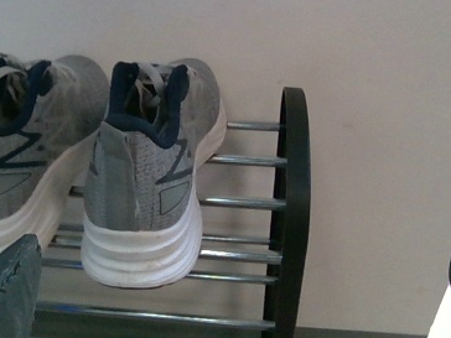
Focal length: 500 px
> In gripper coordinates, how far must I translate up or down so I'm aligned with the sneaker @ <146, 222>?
13.7 cm down
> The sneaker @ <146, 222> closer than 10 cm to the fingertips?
Nope
